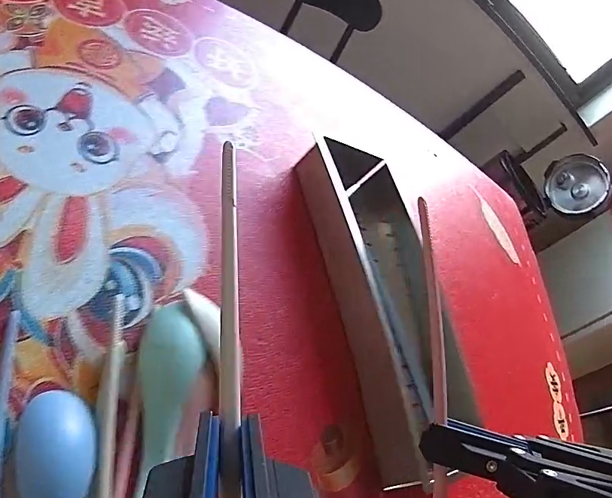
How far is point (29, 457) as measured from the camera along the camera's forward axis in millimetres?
151

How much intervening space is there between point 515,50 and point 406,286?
1.310 m

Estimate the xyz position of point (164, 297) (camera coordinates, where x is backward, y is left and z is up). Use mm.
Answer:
(-254, 80, -27)

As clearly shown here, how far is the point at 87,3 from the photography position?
1.169ft

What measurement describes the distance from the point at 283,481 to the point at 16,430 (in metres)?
0.143

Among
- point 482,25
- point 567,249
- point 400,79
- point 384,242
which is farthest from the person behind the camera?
point 567,249

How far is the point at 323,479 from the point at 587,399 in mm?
2496

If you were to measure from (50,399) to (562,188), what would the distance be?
1768 millimetres

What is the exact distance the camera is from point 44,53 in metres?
0.291

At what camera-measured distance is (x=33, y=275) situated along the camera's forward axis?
0.208 m

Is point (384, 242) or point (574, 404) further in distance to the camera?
point (574, 404)

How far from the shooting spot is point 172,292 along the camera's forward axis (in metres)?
0.259

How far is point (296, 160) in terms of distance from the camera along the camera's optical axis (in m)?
0.410

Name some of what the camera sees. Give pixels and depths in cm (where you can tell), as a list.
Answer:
- mint spoon (172, 363): 21.0 cm
- pink chopstick (434, 318)
- blue spoon (54, 453): 15.8 cm
- tray (344, 273): 34.0 cm
- white chopstick (229, 288): 14.6 cm

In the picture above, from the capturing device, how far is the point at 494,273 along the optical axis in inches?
23.13

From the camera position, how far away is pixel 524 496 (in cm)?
15.6

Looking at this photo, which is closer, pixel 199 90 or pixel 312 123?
pixel 199 90

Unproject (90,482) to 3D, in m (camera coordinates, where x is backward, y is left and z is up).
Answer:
(-0.166, 0.091, -0.100)
